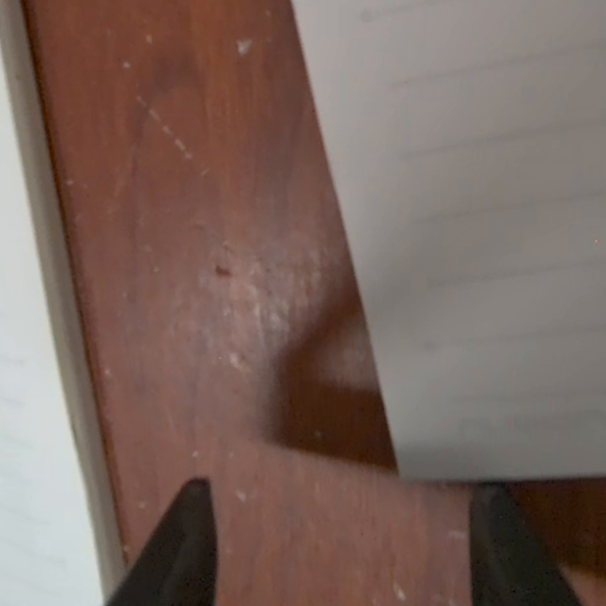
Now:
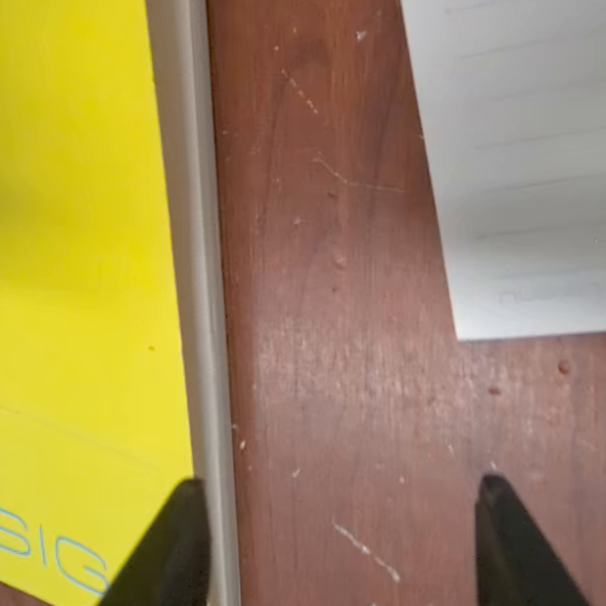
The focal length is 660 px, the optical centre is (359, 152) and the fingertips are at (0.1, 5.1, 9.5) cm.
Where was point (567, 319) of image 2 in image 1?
[556, 459]
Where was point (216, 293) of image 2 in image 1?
[82, 395]
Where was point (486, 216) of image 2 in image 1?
[433, 320]
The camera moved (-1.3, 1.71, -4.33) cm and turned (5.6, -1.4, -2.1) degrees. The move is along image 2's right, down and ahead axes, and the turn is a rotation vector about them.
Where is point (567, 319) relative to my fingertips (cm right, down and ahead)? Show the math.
In image 1: (556, 459)
Lens distortion: small
Without the rotation = (556, 459) rotated by (-5.6, 1.4, 2.1) degrees = (571, 552)
Disparity in y = 552 − 319 = 233 px
Pixels from centre = 552 − 152 = 400 px
Depth = (focal length × move down − pixels from centre × move ahead) / disparity = (660 × 1.71 − 400 × (-4.33)) / 233 = (1128.6 − (-1732)) / 233 = 2860.6 / 233 = 12.3 cm
Right of the camera ≈ 3.9 cm
Down from the camera ≈ 2.9 cm
From the fingertips = (right, down, depth) − fingertips = (3.9, 2.9, 12.3) − (0.1, 5.1, 9.5) = (3.8, -2.2, 2.8) cm
Between the fingers? no
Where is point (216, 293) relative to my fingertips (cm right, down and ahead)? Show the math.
In image 1: (82, 395)
Lens distortion: small
Without the rotation = (82, 395) rotated by (-5.6, 1.4, 2.1) degrees = (80, 458)
Disparity in y = 458 − 293 = 165 px
Pixels from centre = 458 − 152 = 306 px
Depth = (focal length × move down − pixels from centre × move ahead) / disparity = (660 × 1.71 − 306 × (-4.33)) / 165 = (1128.6 − (-1324.98)) / 165 = 2453.58 / 165 = 14.9 cm
Right of the camera ≈ -3.2 cm
Down from the camera ≈ 3.0 cm
From the fingertips = (right, down, depth) − fingertips = (-3.2, 3.0, 14.9) − (0.1, 5.1, 9.5) = (-3.3, -2.1, 5.4) cm
Between the fingers? no
